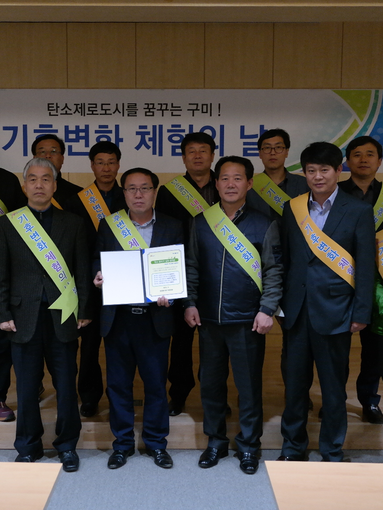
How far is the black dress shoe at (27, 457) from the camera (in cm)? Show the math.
Edges: (14, 459), (43, 455)
True size parallel to the image plane ≈ 16.3 cm
Size in pixels = sqrt((43 - 14)^2 + (459 - 455)^2) = 29 px
Focal length ≈ 640 px
Distance = focal length * true size / size in pixels = 640 * 16.3 / 29 = 359.7 cm
